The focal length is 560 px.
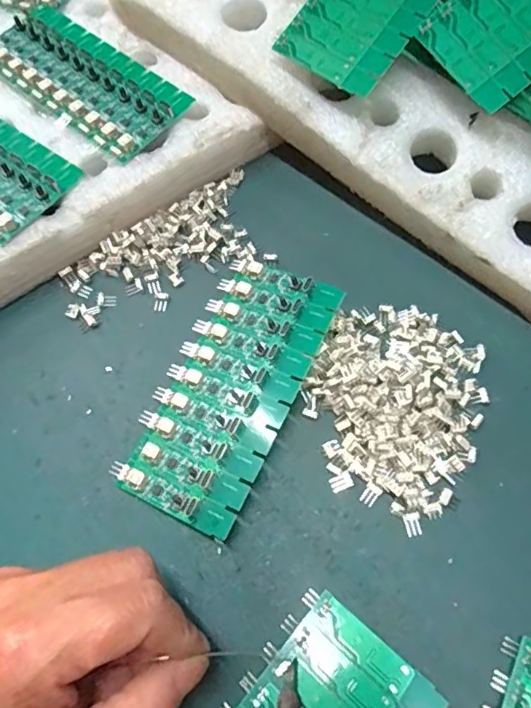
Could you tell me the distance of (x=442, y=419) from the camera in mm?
275

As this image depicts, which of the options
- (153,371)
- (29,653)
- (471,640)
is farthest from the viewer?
(153,371)

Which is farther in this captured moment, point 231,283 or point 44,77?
point 44,77

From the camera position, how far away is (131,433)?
28.8 cm

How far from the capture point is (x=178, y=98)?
13.22 inches

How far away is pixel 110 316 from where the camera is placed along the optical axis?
31.9 centimetres

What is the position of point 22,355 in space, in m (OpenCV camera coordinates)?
(-0.133, 0.000, 0.310)

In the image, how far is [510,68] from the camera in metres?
0.276

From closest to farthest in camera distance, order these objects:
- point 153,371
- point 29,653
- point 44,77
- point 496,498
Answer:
point 29,653 < point 496,498 < point 153,371 < point 44,77

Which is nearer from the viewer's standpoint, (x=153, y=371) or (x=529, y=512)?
(x=529, y=512)

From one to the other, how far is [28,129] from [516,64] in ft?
0.916

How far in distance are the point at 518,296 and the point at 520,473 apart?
92 millimetres

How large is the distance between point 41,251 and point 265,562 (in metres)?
0.202

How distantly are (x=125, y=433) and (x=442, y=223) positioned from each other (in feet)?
0.655

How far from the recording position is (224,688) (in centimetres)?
24.1

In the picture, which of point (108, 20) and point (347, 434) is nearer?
point (347, 434)

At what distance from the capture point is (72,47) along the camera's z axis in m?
0.352

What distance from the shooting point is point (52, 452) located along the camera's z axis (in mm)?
288

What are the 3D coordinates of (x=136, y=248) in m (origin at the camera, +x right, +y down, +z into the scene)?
(-0.076, -0.062, 0.329)

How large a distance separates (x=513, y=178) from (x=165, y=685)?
0.940ft

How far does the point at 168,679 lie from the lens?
0.211 metres

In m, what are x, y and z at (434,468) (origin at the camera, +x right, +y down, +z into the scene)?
(0.082, 0.055, 0.268)

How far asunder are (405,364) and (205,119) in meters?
0.190
